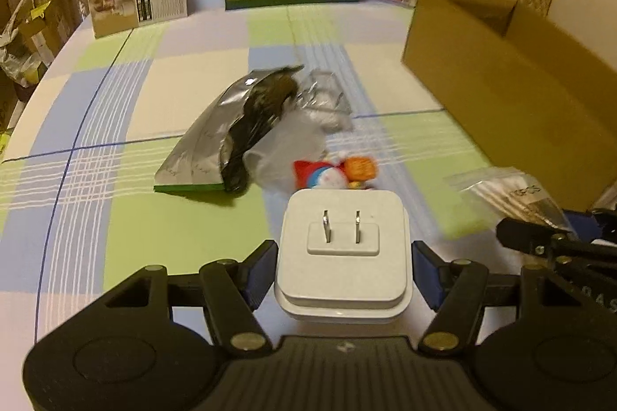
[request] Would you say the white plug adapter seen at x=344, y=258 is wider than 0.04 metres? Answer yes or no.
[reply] Yes.
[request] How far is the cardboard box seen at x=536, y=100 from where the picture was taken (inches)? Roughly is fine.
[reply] Close to 11 inches.
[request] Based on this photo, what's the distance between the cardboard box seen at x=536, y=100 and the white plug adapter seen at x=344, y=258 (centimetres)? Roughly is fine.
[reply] That's roughly 25 centimetres.
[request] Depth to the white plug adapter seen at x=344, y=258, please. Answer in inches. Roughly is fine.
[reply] Roughly 5 inches from the viewpoint.
